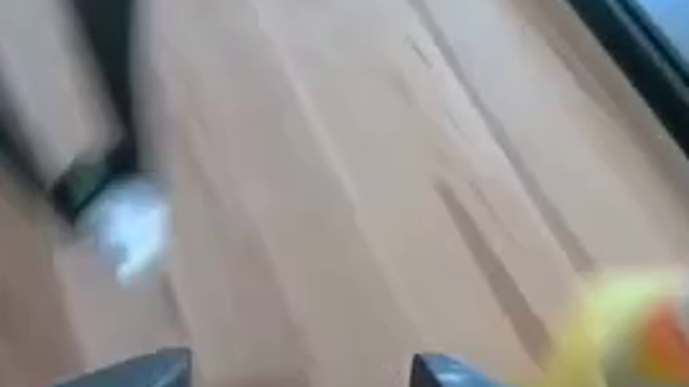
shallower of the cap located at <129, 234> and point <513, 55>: The cap located at <129, 234>
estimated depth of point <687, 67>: 0.471m
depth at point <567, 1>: 0.513m
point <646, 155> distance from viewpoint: 0.450m
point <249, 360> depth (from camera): 0.330m
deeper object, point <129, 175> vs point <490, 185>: Point <490, 185>
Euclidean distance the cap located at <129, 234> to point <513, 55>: 0.306m
